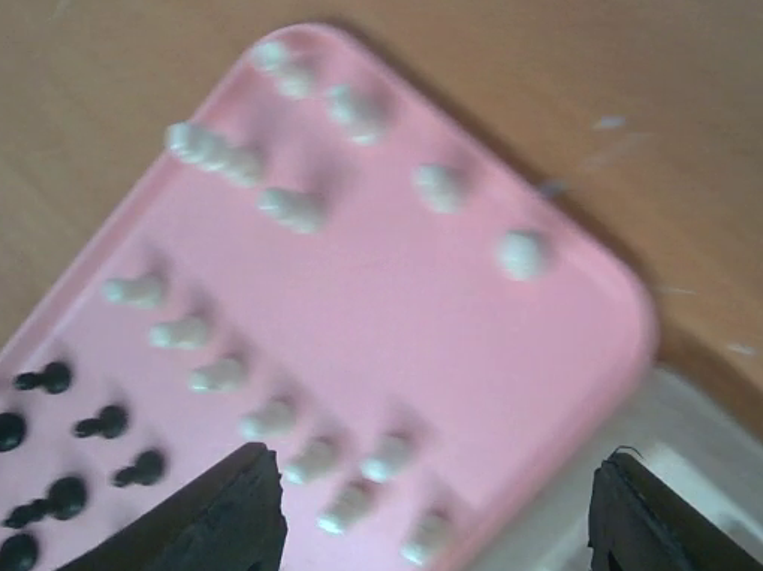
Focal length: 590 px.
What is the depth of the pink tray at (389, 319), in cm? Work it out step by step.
Actual span ≈ 22.3 cm
Edge pixels: (84, 249), (466, 564)
Span in the image = √((466 - 84)² + (564 - 249)²) = 495 px
Distance from the camera = focal length × actual span / span in the image = 590 × 22.3 / 495 = 26.6 cm
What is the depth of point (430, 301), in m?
0.253
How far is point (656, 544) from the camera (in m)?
0.070
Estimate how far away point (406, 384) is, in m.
0.252
